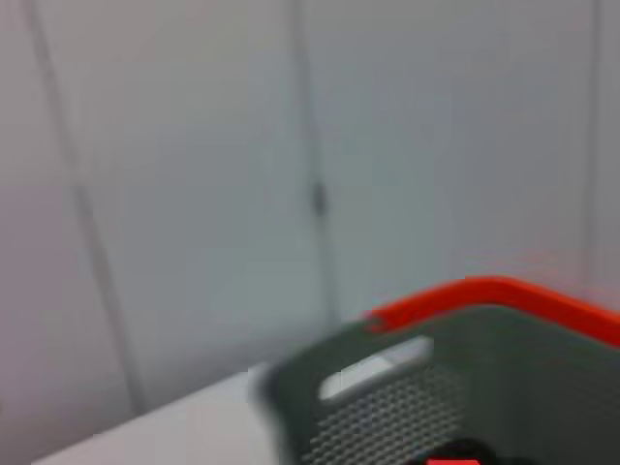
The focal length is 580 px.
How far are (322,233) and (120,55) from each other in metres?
0.349

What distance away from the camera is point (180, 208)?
761mm

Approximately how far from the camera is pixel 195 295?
805 mm

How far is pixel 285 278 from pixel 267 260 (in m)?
0.040

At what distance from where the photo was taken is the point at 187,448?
670mm

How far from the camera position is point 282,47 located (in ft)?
2.432

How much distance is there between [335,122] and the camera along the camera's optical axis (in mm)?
781

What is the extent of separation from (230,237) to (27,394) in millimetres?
326

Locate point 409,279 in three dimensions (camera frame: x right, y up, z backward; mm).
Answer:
(144, -70, -911)

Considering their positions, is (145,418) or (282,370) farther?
(145,418)

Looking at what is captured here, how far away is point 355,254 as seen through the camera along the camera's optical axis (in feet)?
2.823

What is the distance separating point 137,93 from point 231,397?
1.281ft

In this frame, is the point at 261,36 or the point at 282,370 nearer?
the point at 282,370

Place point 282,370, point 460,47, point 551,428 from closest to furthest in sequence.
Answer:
point 282,370 < point 551,428 < point 460,47

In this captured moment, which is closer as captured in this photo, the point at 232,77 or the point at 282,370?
the point at 282,370

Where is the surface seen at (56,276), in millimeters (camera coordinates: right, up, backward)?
(-322, -52, -732)

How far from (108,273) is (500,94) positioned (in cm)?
59.1

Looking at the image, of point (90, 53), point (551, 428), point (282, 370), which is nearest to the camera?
point (282, 370)

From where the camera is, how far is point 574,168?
3.050ft

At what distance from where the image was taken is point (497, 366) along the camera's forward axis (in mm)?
558

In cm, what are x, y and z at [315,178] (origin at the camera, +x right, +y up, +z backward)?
(-0.2, 7.7, -81.1)

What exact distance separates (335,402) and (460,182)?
1.552 feet

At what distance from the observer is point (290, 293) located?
85.5 centimetres
